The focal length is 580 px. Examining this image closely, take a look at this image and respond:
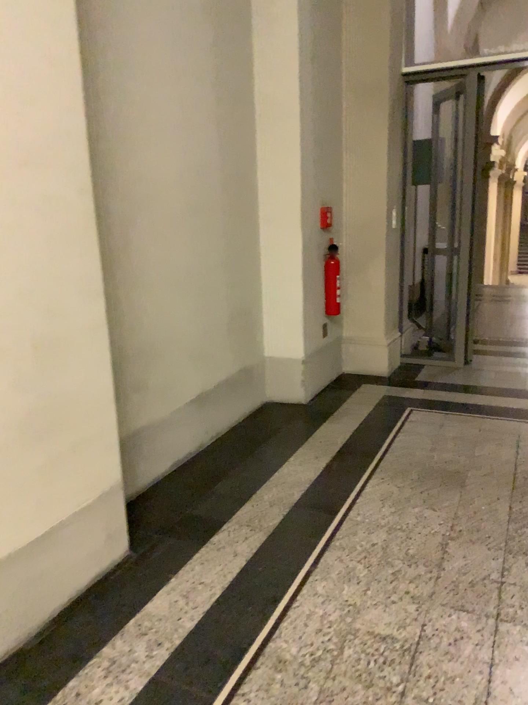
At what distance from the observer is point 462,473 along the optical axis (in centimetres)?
274

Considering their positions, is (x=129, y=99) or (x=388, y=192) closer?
(x=129, y=99)

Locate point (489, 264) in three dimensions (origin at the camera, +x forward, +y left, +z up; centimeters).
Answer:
(439, -171, 61)

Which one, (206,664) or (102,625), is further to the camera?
(102,625)

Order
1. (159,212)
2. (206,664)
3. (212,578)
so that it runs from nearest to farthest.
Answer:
(206,664), (212,578), (159,212)

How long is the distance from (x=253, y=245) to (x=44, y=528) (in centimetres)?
226

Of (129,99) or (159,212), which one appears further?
(159,212)

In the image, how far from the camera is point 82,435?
76.1 inches

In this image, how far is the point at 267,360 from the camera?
3.81 metres

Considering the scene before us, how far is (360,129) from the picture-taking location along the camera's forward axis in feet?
13.6

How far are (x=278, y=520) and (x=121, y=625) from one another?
786 millimetres

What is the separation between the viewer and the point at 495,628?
5.69ft

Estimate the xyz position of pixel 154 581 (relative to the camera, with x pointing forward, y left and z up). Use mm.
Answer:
(2006, 376, -814)

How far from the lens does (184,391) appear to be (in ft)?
9.74

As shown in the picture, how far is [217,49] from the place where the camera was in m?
3.04

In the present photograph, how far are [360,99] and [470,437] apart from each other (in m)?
2.45

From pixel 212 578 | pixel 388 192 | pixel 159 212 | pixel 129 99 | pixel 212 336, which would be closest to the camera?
pixel 212 578

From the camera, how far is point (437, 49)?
14.4 ft

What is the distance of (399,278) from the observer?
4.60m

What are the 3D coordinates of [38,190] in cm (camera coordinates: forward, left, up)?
(169, 65, 45)

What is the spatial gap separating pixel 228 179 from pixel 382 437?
1681 millimetres

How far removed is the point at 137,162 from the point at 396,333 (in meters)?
2.58

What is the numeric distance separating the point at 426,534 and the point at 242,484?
2.85ft
